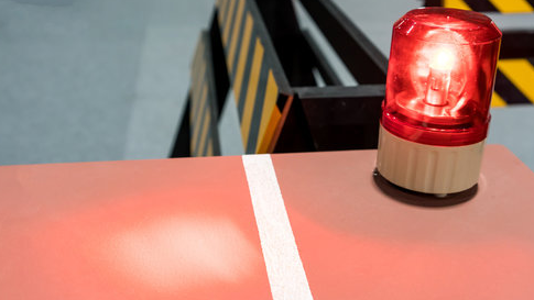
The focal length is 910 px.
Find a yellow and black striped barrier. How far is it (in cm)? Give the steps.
Location: (203, 102)
Edge pixels: (202, 32), (204, 155)
Size in the image = sqrt((204 - 202)**2 + (155 - 32)**2) = 123 px
Actual size ~ 24.1 cm
Distance from the camera = focal length * actual size / size in the image = 910 * 24.1 / 123 = 178.3 cm
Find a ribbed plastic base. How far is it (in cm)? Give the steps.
Location: (428, 165)
Edge pixels: (377, 157), (479, 171)
Size in the image = sqrt((479 - 377)**2 + (171 - 157)**2) = 103 px
Actual size ~ 8.3 cm
Distance from the camera = focal length * actual size / size in the image = 910 * 8.3 / 103 = 73.3 cm
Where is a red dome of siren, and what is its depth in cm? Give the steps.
Location: (440, 76)
Edge pixels: (428, 144), (454, 9)
Size in the image = sqrt((454 - 428)**2 + (144 - 9)**2) = 137 px
Actual size ~ 11.2 cm
Distance from the camera = focal length * actual size / size in the image = 910 * 11.2 / 137 = 74.4 cm
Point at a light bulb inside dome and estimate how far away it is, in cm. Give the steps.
Location: (439, 77)
Edge pixels: (434, 106), (444, 47)
Size in the image = sqrt((444 - 434)**2 + (106 - 47)**2) = 60 px
Actual size ~ 4.8 cm
Distance from the camera = focal length * actual size / size in the image = 910 * 4.8 / 60 = 72.8 cm
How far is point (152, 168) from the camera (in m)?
0.766
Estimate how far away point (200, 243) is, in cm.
67.5
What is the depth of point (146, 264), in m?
0.654
